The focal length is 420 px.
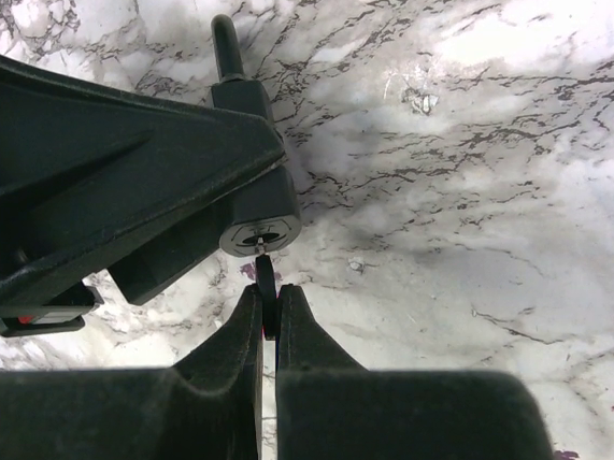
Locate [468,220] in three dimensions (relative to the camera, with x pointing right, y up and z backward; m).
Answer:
(0.057, 0.003, -0.150)

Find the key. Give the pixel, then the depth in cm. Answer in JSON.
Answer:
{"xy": [265, 270], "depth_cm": 13.9}

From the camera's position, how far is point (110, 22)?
215 mm

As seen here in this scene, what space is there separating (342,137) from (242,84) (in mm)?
47

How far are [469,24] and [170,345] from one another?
240 millimetres

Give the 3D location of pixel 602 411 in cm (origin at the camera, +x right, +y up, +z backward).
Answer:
(10.1, -6.2, -14.4)

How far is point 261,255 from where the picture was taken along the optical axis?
0.146 metres

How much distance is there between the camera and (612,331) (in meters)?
0.135

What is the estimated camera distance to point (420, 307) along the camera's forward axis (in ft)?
0.554

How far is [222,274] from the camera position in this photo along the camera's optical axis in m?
0.225

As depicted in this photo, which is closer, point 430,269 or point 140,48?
point 430,269

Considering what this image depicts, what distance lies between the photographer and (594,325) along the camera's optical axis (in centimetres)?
13.8

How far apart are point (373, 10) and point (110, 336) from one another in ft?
0.932

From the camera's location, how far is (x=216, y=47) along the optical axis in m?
0.148

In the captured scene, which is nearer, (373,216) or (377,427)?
(377,427)

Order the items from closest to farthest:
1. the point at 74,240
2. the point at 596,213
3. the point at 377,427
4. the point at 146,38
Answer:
the point at 377,427, the point at 74,240, the point at 596,213, the point at 146,38

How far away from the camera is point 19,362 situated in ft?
1.424

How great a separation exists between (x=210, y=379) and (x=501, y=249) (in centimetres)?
11.5
